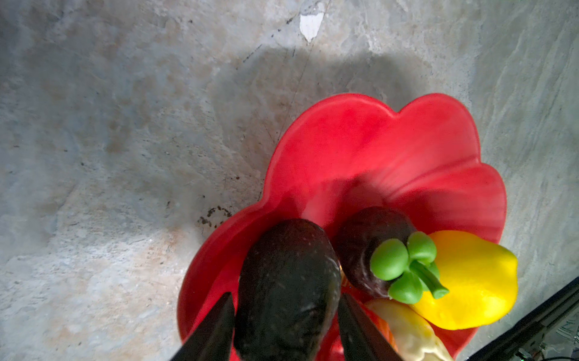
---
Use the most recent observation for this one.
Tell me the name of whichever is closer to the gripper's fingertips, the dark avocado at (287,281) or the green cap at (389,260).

dark avocado

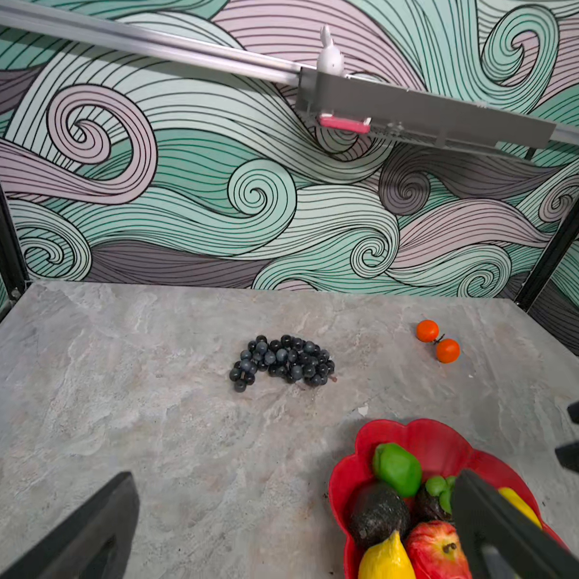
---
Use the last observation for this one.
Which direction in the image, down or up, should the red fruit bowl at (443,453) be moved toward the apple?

down

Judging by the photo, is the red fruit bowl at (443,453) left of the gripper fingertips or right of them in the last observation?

right

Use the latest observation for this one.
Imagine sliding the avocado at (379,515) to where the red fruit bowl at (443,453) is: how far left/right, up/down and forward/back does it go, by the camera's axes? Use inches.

4.5 right, 0.3 up and 4.3 forward

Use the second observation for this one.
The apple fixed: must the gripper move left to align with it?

no

